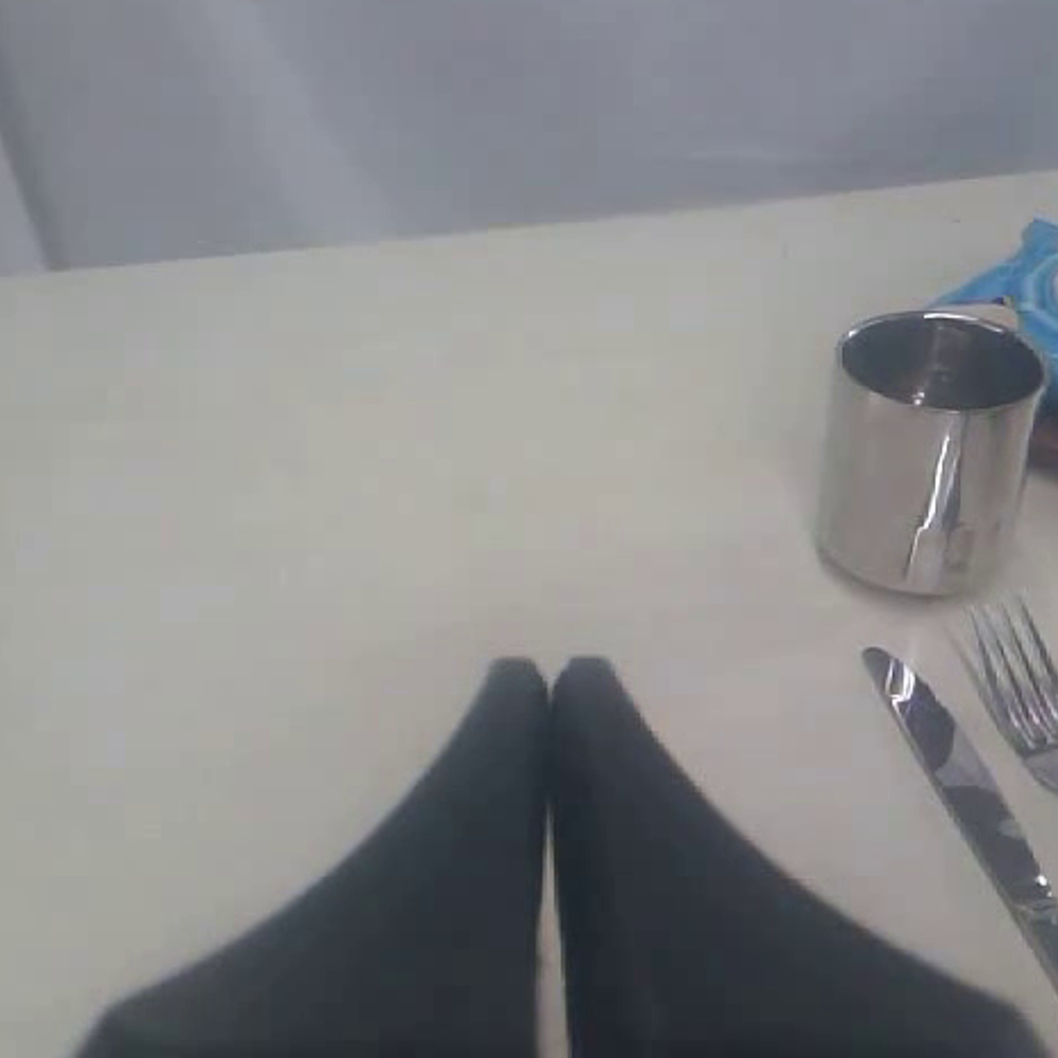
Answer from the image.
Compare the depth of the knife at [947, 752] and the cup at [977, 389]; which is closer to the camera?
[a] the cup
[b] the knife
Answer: [b]
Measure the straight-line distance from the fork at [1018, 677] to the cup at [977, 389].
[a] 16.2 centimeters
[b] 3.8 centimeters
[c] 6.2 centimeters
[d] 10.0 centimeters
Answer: [d]
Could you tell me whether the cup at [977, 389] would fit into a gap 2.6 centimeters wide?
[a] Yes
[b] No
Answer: [b]
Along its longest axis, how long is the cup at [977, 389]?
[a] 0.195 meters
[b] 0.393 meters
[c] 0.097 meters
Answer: [c]
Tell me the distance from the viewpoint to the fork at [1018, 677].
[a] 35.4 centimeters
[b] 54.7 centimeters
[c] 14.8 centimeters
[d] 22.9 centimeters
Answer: [a]
